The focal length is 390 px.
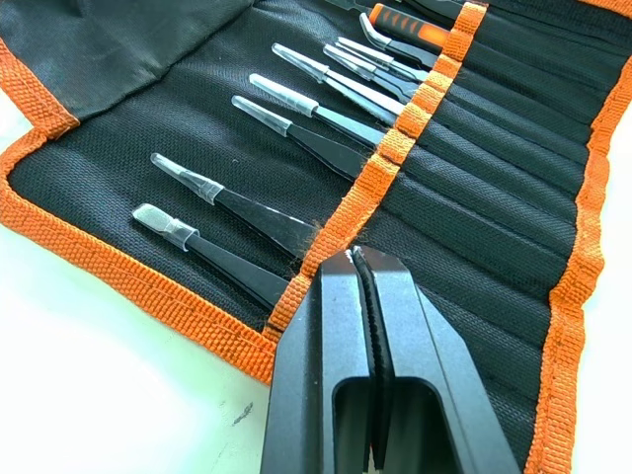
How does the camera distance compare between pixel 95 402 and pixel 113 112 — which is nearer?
pixel 95 402

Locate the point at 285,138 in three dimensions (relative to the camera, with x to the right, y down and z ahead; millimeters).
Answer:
(-10, -32, 130)

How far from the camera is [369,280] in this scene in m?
0.080

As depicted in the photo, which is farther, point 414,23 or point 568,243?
point 414,23

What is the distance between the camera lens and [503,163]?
13.5cm

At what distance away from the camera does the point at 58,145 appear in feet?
0.376

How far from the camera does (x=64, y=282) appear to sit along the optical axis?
0.100m

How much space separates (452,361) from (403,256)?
0.052 meters

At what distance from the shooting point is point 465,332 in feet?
0.334

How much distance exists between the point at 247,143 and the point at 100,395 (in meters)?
0.082

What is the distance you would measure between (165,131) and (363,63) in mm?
77

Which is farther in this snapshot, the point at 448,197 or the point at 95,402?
the point at 448,197

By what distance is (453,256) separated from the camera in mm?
113

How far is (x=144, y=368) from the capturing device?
94mm

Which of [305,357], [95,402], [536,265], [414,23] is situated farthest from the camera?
[414,23]

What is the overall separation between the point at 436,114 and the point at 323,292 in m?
0.093

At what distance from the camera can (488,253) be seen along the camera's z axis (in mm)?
114

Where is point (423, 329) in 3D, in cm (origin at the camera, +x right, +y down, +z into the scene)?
(1.8, 1.6, 6.6)

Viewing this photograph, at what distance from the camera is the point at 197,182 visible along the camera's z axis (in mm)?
117

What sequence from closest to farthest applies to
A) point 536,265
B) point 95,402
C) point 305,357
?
1. point 305,357
2. point 95,402
3. point 536,265

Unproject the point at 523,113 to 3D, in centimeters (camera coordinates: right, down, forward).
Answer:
(8.0, -4.7, 14.8)

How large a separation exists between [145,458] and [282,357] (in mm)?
48

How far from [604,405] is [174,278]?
115 mm
